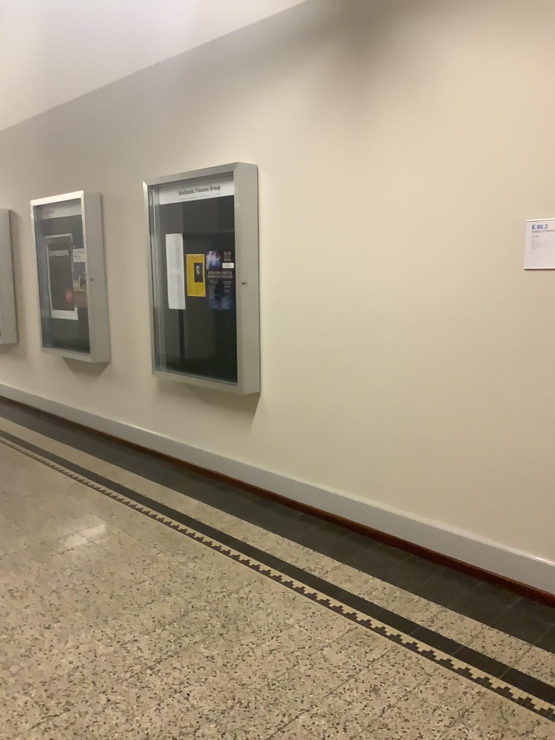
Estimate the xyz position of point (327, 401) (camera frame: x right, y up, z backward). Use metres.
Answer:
(0.31, -0.24, -3.75)

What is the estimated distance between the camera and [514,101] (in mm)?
2715

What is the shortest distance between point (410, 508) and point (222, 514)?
120cm

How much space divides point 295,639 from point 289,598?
12.7 inches

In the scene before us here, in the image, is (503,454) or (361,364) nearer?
(503,454)

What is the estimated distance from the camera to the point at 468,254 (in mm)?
2973

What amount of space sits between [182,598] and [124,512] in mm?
1174

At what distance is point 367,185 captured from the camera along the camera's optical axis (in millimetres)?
3348

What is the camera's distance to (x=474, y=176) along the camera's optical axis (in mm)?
2896

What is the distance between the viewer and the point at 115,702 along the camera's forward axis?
2227 millimetres

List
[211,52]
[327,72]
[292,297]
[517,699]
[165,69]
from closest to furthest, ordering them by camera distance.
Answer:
[517,699], [327,72], [292,297], [211,52], [165,69]

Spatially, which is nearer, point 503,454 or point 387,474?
point 503,454

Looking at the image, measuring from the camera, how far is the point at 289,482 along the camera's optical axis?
4.05 m

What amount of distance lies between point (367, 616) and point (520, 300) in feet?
5.17

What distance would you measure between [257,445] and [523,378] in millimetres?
1945

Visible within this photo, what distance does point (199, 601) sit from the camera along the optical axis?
2885 mm

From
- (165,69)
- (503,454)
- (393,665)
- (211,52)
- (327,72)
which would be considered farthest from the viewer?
(165,69)

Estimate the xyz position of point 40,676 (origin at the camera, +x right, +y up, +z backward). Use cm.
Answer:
(-91, -121, -238)

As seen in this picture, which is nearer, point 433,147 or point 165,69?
point 433,147

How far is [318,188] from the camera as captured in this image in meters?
3.60

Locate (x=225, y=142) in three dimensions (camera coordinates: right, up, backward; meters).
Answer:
(-0.34, 1.47, -4.12)

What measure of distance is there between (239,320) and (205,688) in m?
2.28

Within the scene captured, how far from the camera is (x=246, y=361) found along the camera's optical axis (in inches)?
159
